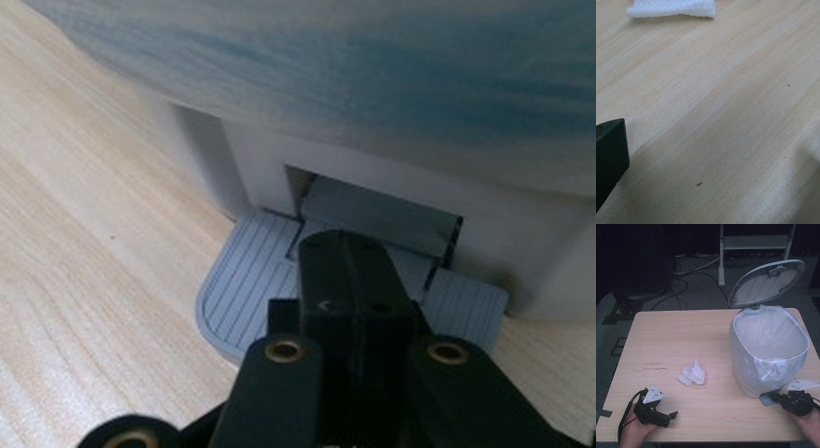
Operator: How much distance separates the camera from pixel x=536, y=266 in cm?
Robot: Depth: 9.1 cm.
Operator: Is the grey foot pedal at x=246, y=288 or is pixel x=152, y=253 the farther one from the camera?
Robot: Pixel x=152, y=253 is the more distant one.
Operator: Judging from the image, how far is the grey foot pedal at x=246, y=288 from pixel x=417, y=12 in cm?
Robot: Around 6.8 cm, point to point.
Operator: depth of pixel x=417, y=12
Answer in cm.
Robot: The camera is 4.0 cm from pixel x=417, y=12.
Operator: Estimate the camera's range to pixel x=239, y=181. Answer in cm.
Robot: Around 10.9 cm.
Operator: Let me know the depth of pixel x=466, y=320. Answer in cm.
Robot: Around 8.9 cm.
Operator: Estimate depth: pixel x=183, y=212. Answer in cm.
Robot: Somewhere near 14.6 cm.
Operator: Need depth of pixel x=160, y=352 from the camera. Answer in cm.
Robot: About 12.3 cm.
